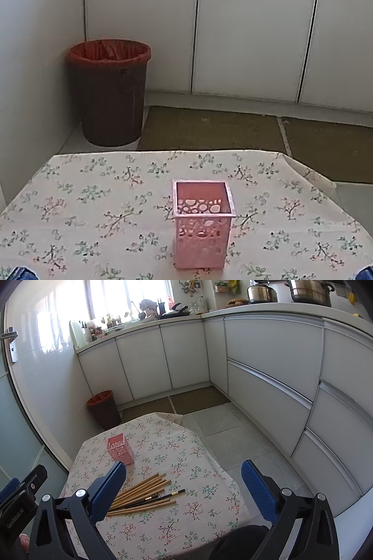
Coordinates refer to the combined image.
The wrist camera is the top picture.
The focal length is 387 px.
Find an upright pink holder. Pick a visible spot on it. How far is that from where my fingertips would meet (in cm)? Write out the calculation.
Where the fingertips would meet: at (198, 265), depth: about 13.1 cm
Upright pink holder: at (203, 224), depth: about 48.4 cm
Forward = object depth - fingertip depth = 48.4 - 13.1 = 35.3 cm
Right of the fingertips: about 0.5 cm
Down from the fingertips: about 4.0 cm
Straight-line distance = sqrt(forward^2 + right^2 + down^2) = sqrt(35.3^2 + 0.5^2 + 4.0^2) = 35.5 cm
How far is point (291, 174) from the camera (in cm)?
71.5
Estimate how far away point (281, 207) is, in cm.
65.8
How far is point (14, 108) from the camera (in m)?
0.878
